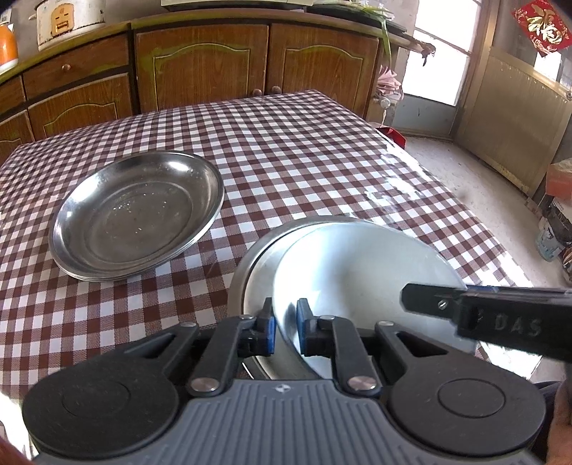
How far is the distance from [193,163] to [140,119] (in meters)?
0.326

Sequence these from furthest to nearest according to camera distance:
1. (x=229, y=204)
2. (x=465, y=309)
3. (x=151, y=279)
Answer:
(x=229, y=204) > (x=151, y=279) > (x=465, y=309)

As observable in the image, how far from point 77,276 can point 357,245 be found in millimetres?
233

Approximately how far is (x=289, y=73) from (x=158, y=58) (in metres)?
0.384

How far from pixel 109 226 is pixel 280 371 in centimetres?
26.2

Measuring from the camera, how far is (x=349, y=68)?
709 mm

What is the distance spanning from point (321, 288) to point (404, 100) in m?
1.923

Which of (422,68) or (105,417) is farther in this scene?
(422,68)

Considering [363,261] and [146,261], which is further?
[146,261]

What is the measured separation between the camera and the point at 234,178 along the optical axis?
344 mm

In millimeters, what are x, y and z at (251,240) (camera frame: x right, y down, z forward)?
(-34, -4, 268)

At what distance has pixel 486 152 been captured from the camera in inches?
63.64

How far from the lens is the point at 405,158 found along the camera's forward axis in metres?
0.428

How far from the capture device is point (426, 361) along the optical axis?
64 millimetres

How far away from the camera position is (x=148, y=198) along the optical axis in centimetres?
29.4

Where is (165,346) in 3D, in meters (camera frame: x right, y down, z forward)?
(-0.042, 0.036, 0.082)

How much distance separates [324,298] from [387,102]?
0.871 meters

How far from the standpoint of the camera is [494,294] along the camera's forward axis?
8.8cm

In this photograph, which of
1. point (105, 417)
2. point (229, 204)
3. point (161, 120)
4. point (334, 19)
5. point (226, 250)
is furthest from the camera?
point (334, 19)

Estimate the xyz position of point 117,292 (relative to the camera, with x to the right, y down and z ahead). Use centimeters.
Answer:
(-15.6, 4.6, 21.1)

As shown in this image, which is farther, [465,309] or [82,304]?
[82,304]

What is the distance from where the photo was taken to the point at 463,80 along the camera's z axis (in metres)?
1.520

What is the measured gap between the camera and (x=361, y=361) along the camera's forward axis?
0.226 feet
